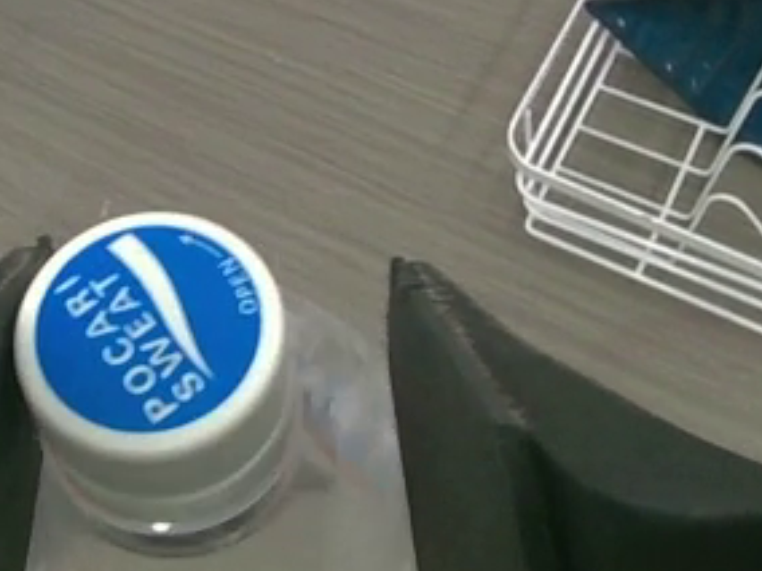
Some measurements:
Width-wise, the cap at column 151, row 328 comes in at 3cm.
